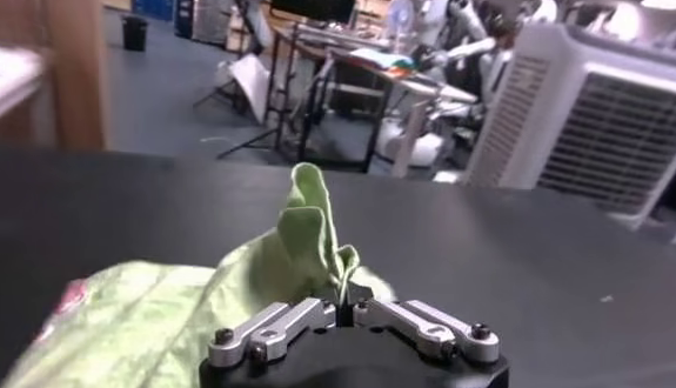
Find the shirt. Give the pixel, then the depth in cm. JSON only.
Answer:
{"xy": [173, 322], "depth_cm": 27.8}

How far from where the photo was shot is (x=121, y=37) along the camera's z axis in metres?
4.915

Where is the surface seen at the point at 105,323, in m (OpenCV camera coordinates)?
(-0.166, 0.092, 0.266)

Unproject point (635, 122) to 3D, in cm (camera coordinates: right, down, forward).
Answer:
(96.8, -23.1, 128.5)

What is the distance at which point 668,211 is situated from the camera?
3579 millimetres

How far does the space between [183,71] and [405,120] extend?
2.529 meters

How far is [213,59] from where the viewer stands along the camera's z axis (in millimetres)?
4984

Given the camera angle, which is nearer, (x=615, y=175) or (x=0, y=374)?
(x=0, y=374)

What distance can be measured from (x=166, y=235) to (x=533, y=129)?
129.4 centimetres

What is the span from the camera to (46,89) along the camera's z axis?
0.939m

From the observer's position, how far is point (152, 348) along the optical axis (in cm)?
25.3

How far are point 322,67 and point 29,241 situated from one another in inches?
78.02

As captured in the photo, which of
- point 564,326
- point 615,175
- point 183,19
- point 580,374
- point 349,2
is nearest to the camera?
point 580,374

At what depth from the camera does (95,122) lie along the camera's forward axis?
0.927 meters

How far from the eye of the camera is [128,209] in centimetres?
43.3

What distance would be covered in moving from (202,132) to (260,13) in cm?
145.7

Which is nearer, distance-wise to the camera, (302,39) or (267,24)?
(302,39)

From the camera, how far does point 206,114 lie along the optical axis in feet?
10.356
